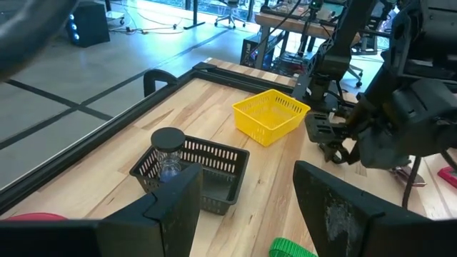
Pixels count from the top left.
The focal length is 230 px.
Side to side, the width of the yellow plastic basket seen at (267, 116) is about 124 mm.
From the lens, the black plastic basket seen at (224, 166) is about 405 mm away.
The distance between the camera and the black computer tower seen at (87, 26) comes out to 3075 mm.
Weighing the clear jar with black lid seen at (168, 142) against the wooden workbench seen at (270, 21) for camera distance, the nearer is the clear jar with black lid.
